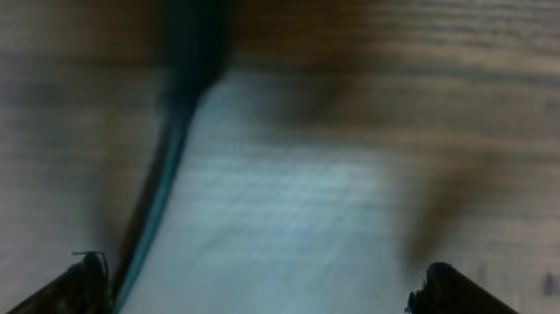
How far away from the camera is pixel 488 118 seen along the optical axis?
91 mm

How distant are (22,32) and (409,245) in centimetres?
9.4

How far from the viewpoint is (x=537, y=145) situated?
9.4 centimetres

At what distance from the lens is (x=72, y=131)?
93 mm

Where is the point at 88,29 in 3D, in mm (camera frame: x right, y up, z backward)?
(-35, 23, -81)

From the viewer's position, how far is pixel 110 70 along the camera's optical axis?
0.280 feet

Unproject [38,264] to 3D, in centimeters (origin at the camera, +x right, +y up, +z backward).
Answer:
(-6.0, -2.7, -11.3)

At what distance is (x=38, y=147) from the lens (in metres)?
0.095

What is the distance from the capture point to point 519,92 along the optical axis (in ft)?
0.288

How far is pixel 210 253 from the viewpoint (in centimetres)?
11.1

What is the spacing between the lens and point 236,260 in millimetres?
112

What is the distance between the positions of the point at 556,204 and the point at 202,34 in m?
0.086

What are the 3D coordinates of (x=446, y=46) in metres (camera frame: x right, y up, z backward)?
(0.031, 0.021, -0.083)

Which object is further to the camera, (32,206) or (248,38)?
(32,206)

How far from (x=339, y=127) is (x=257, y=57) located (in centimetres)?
2.2

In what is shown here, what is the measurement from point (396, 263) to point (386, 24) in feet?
0.196

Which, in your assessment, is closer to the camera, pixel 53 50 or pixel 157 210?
pixel 53 50

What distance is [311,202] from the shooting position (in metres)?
0.102
